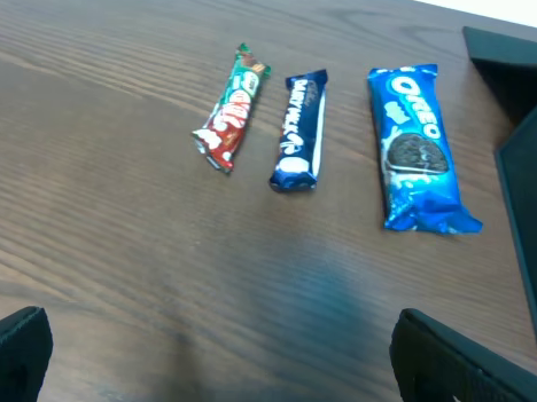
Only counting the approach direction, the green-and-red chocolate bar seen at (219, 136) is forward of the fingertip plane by 19.2 centimetres.
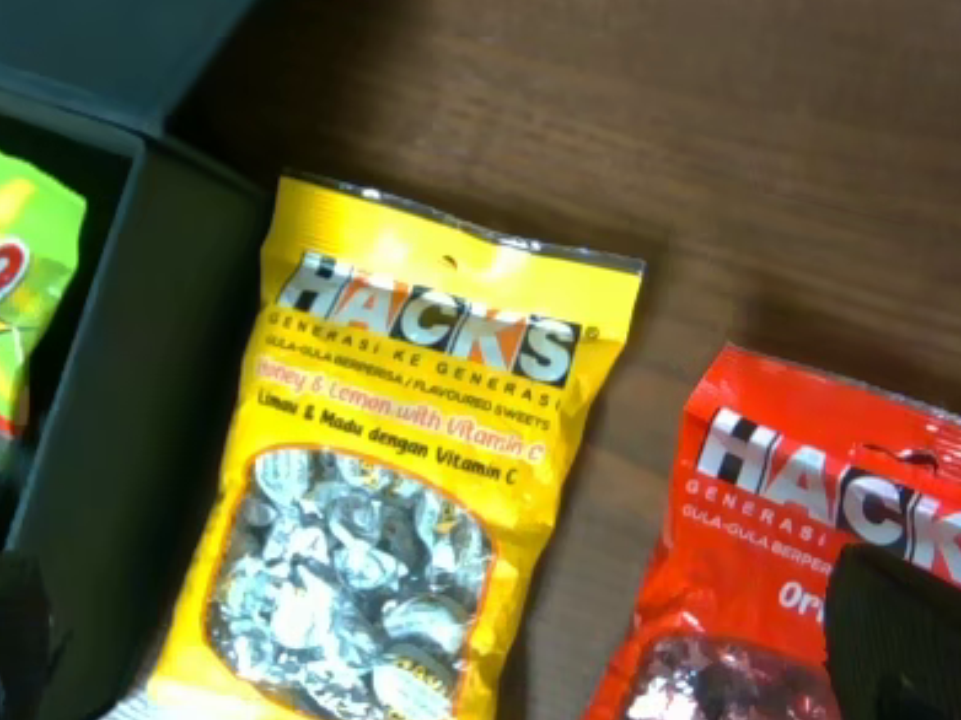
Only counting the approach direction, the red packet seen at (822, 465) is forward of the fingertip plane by 10.3 centimetres.
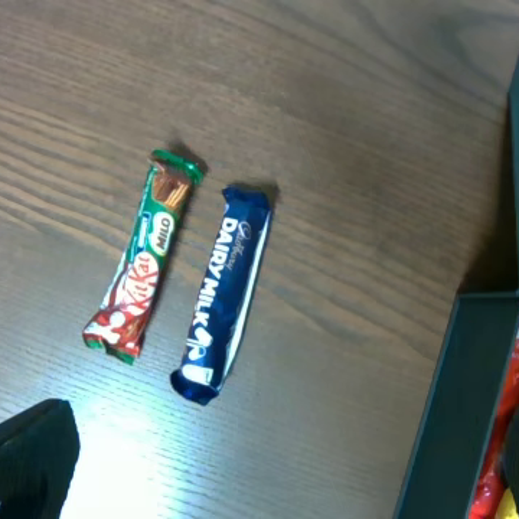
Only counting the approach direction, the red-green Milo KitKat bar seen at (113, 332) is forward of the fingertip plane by 17.8 centimetres.
